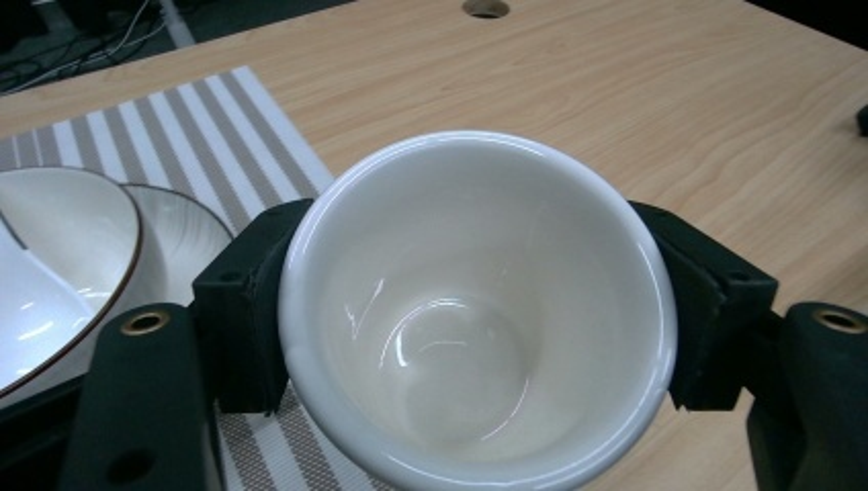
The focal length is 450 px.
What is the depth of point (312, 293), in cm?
8.3
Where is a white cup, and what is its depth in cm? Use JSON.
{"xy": [478, 303], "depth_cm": 11.0}
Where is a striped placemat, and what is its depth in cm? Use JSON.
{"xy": [203, 140], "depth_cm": 32.3}
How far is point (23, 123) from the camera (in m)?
0.332
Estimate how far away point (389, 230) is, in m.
0.098
